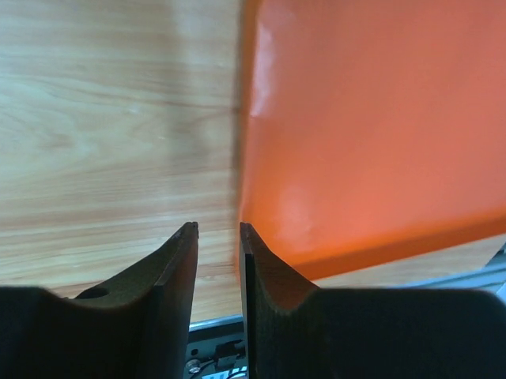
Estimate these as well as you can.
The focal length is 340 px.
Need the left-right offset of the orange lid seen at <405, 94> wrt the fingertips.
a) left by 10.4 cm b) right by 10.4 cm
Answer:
b
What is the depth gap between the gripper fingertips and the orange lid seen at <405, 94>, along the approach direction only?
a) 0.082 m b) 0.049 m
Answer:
a
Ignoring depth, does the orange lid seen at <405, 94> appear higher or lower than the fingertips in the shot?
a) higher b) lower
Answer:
a
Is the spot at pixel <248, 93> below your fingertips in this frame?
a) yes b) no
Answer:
b
